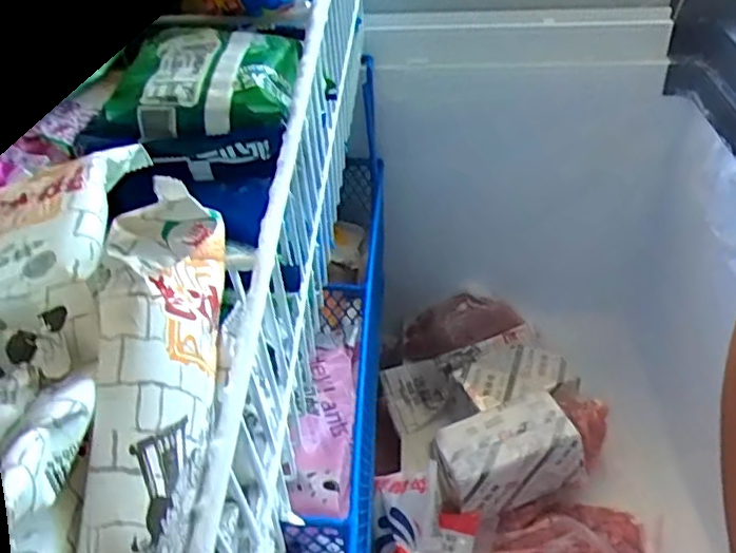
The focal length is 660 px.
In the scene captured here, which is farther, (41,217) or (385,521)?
(385,521)

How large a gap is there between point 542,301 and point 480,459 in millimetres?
266

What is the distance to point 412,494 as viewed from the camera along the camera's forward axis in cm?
54.8

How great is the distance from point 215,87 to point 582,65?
1.412ft

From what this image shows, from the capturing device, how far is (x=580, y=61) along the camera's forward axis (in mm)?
630

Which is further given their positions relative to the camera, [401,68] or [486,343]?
[486,343]

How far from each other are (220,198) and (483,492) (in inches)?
14.44

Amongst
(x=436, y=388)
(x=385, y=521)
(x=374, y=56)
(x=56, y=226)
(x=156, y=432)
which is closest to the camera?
(x=156, y=432)

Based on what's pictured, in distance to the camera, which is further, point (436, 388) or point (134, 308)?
point (436, 388)

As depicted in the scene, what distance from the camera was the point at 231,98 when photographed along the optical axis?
1.053 ft

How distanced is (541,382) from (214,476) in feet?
1.764

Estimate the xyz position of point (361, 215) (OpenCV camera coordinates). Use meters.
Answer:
(-0.008, -0.068, 0.738)

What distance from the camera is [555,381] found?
0.680 metres

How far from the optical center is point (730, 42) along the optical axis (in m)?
0.601

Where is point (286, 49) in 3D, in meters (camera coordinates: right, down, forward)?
(-0.046, -0.127, 0.368)

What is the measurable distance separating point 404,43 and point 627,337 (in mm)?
385

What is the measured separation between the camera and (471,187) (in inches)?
29.47

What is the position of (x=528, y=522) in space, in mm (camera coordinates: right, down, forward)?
(143, 219, 585)

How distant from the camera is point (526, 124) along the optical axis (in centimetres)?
69.2

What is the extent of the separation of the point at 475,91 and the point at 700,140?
8.51 inches

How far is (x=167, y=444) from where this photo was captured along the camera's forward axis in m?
0.185

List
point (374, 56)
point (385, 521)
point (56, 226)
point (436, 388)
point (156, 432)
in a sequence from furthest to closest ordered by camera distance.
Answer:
point (436, 388), point (374, 56), point (385, 521), point (56, 226), point (156, 432)

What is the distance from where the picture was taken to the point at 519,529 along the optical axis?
22.58 inches
